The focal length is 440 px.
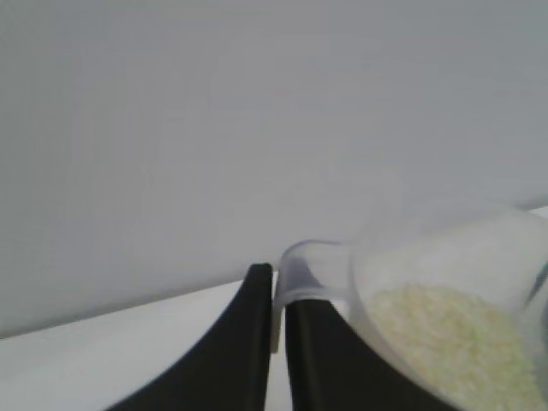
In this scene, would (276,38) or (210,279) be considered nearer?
(276,38)

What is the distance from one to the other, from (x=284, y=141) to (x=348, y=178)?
0.255 ft

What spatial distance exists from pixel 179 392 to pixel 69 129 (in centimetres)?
30.5

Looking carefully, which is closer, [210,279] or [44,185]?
[44,185]

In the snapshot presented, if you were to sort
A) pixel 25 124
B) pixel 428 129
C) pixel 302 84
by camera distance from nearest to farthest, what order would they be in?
pixel 25 124, pixel 302 84, pixel 428 129

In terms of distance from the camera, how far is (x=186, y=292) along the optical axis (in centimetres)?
41.4

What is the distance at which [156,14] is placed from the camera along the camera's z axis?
310mm

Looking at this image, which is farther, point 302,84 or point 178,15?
point 302,84

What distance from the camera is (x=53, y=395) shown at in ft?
1.011

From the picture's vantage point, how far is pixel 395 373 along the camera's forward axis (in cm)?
7.0

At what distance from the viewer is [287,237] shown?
1.395 feet

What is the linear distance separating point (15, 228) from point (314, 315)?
327 mm

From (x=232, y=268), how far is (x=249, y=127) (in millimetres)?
138

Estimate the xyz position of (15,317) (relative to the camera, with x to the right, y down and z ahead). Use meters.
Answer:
(-0.219, 0.102, 0.371)

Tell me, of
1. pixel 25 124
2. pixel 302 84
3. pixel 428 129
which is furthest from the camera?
pixel 428 129

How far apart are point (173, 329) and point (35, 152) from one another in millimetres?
171

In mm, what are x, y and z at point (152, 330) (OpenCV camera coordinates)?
(-102, 110, 360)

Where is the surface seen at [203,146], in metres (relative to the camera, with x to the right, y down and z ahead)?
(-0.062, -0.039, 0.361)

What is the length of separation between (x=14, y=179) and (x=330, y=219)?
26.9 centimetres

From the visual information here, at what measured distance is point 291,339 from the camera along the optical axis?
3.33 inches

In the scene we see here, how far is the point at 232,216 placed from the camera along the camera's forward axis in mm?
396

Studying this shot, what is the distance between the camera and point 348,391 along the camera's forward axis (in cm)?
6.4

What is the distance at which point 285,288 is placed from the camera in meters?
0.105
